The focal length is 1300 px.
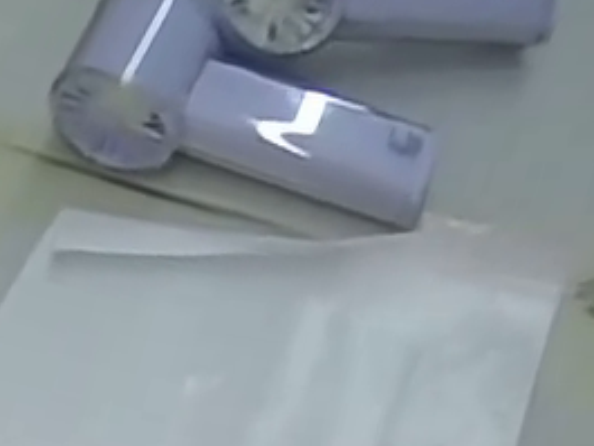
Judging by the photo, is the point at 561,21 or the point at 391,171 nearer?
the point at 391,171

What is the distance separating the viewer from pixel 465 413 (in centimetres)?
47.4

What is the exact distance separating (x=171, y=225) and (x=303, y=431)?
10.5 centimetres

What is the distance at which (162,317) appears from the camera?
475 millimetres

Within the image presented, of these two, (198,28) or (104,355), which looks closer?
(104,355)

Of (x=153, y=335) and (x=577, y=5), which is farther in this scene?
(x=577, y=5)

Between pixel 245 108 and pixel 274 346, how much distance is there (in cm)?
10.7

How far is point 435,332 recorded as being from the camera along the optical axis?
486 millimetres

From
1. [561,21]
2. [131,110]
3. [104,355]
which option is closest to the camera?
[104,355]

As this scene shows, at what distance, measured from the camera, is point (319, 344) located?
0.478 meters

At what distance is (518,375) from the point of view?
0.482 metres

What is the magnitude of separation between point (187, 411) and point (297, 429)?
0.131 ft

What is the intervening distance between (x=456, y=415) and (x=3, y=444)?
16.2cm

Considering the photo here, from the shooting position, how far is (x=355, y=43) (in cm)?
54.5

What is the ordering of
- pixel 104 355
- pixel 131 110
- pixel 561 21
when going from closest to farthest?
pixel 104 355 → pixel 131 110 → pixel 561 21

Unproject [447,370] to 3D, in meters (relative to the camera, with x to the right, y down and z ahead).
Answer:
(0.054, 0.054, 0.482)

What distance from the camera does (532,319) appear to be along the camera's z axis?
49.3 centimetres

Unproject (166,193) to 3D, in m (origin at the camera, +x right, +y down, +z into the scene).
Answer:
(-0.053, -0.012, 0.531)

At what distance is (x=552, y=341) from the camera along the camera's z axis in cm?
49.0

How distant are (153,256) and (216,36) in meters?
0.099

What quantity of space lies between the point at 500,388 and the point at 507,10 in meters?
0.176

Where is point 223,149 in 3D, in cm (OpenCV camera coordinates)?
(-3.0, -3.0, 52.8)

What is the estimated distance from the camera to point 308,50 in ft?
1.783
